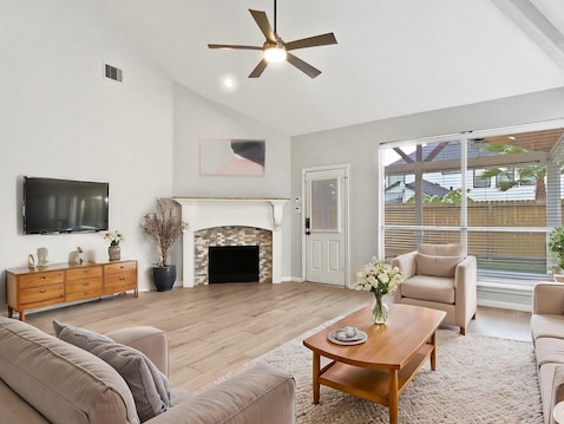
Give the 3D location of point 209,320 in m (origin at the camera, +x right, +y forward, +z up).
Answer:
(-0.82, 4.11, -1.25)

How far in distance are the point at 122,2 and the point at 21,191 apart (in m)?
2.73

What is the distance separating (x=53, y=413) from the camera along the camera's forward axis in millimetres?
1061

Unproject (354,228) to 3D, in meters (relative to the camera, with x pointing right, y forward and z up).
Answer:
(1.23, 5.71, -0.28)

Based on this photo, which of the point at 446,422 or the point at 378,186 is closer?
the point at 446,422

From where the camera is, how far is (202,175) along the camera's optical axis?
6309 mm

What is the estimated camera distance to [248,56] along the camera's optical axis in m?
4.69

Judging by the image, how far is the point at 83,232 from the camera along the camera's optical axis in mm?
5071

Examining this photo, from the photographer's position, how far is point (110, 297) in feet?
17.7

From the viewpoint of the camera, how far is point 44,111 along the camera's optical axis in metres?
4.67

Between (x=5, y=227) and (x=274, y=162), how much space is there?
389 cm

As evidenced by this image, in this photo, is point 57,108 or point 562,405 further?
point 57,108

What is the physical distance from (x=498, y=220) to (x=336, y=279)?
2.66m

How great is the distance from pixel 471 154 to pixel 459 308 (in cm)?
228

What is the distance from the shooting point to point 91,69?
512 cm

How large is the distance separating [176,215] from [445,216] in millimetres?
4324

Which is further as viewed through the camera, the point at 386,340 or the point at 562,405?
the point at 386,340

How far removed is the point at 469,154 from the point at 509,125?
1.91ft

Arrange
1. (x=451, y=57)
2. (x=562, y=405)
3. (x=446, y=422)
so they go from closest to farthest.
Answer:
(x=562, y=405) → (x=446, y=422) → (x=451, y=57)

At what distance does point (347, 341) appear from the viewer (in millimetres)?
2199

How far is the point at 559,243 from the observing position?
11.3ft

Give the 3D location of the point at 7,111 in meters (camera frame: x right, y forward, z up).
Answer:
(-3.18, 4.36, 1.17)

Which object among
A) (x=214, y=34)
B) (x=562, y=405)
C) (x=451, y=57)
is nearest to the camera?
(x=562, y=405)
